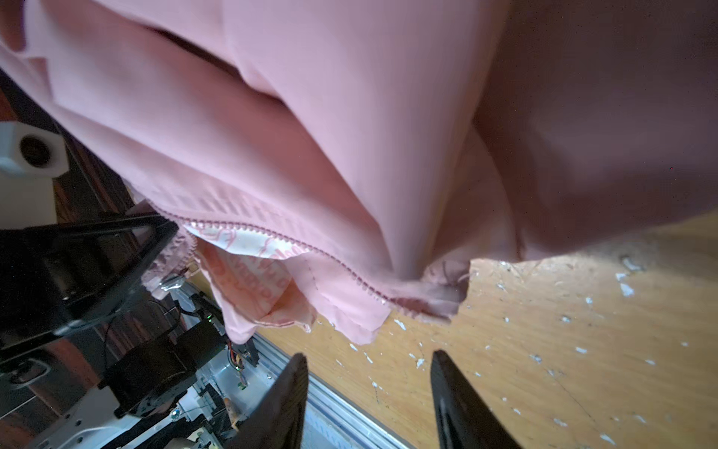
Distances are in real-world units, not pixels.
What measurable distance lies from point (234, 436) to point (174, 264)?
0.16 meters

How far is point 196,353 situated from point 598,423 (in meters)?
0.51

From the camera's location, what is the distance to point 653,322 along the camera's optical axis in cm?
9.4

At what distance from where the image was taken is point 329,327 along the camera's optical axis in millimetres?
251

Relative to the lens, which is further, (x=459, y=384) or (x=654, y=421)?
(x=654, y=421)

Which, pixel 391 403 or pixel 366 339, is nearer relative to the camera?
pixel 366 339

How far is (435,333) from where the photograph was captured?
16.7 centimetres

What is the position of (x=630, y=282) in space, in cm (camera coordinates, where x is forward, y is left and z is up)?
(9.4, -10.4, -2.1)

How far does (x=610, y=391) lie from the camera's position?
0.12 metres

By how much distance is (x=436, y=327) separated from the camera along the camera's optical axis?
0.539 feet

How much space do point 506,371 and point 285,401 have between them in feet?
0.43

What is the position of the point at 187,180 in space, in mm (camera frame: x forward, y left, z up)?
(106, 71, 17)

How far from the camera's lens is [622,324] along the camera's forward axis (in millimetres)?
101

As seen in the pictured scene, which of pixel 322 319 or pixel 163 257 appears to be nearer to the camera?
pixel 163 257

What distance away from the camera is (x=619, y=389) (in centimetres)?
11.2

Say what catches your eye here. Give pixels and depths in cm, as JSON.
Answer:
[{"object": "hem", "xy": [350, 323], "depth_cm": 17.1}]

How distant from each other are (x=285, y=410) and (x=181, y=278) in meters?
0.16

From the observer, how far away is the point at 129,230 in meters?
0.18
